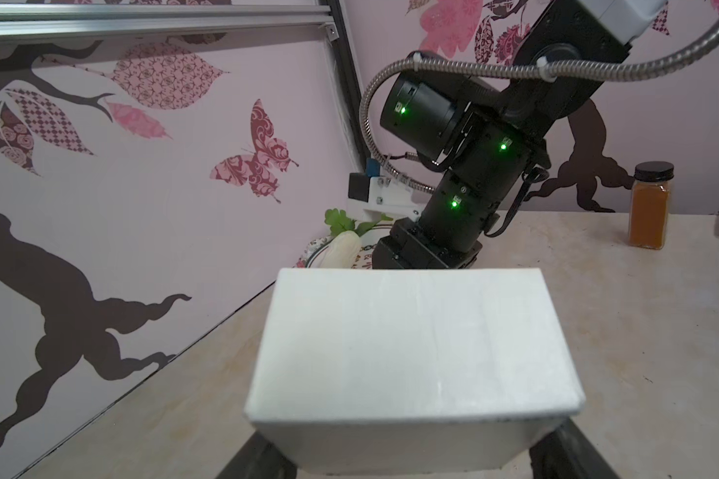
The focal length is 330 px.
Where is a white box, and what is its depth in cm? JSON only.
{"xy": [416, 373], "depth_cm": 6.6}
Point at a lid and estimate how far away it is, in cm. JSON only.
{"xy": [651, 171], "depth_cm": 43.4}
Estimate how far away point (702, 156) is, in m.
0.55
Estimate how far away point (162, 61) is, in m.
0.49
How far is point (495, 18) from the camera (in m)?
0.61
